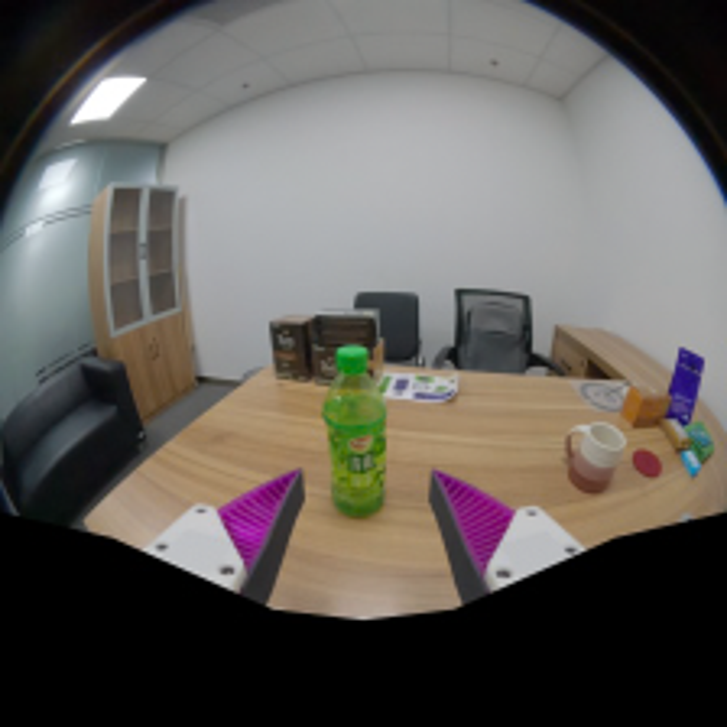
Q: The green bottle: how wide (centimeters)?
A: 5.1
